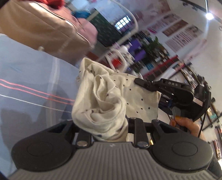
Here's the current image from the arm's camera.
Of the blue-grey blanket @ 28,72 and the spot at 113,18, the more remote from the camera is the spot at 113,18.
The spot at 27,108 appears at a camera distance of 7.1 inches.
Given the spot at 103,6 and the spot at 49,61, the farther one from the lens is the spot at 103,6.
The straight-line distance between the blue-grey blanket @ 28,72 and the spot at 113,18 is 152.4 inches.
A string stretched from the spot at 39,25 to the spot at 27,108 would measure 33.1 inches.
